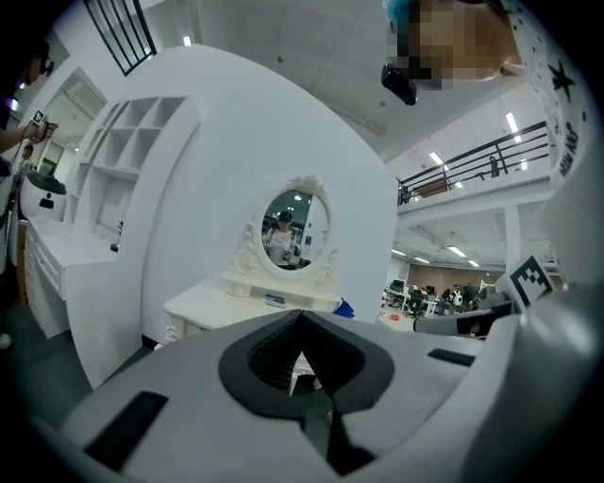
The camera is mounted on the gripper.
**As seen in the photo, which lies farther from the camera: pixel x=309, y=184 or the table at x=245, y=305?**
Pixel x=309, y=184

**From where the camera is, is pixel x=390, y=132 the more distant one compared to pixel x=260, y=227?**
Yes

**Pixel x=404, y=157 and pixel x=303, y=170: which is further from the camera?**
Pixel x=404, y=157

**Please report the distance between the lens and pixel x=342, y=274.**
~100.6 centimetres

**At what distance from the camera does pixel x=297, y=212 appear?**
~95.6 centimetres

**Judging from the image, how far is the table at x=245, y=305 from pixel x=404, y=157?**
~626.2 centimetres

